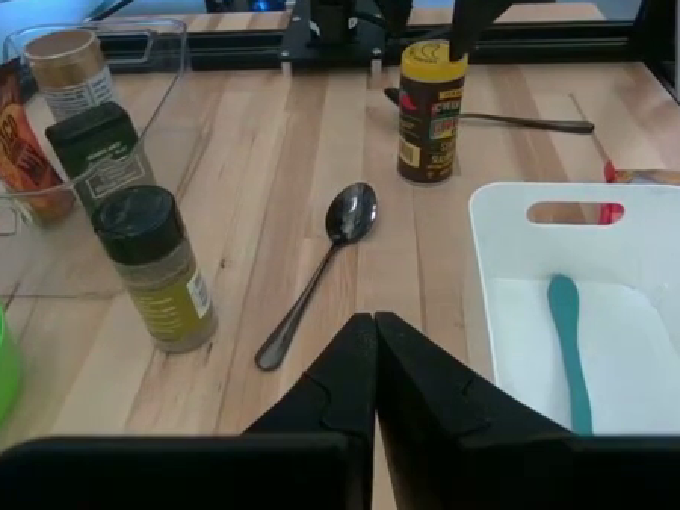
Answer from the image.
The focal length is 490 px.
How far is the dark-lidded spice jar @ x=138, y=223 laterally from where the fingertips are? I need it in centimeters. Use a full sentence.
Relative to the jaws, the side-to-side position of the dark-lidded spice jar @ x=138, y=223 is 11.1 centimeters to the left.
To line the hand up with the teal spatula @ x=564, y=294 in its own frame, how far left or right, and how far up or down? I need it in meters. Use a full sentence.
The sideways and vertical offset from the gripper's axis to the teal spatula @ x=564, y=294 is 0.143 meters to the right and 0.086 meters down.
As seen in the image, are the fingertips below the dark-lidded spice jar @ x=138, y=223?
Yes.
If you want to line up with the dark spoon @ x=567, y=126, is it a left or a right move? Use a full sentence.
In the photo, the dark spoon @ x=567, y=126 is found to the right of the gripper.
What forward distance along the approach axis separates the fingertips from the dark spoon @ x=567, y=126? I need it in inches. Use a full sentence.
Looking down the gripper's axis, the fingertips are behind the dark spoon @ x=567, y=126 by 15.4 inches.
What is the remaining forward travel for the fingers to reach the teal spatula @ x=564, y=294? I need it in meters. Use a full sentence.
The approach-axis offset between the TCP and the teal spatula @ x=564, y=294 is 0.199 meters.
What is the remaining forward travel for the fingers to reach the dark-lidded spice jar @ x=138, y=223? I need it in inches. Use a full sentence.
The dark-lidded spice jar @ x=138, y=223 lies ahead of the gripper tips, along the gripper axis, by 5.6 inches.
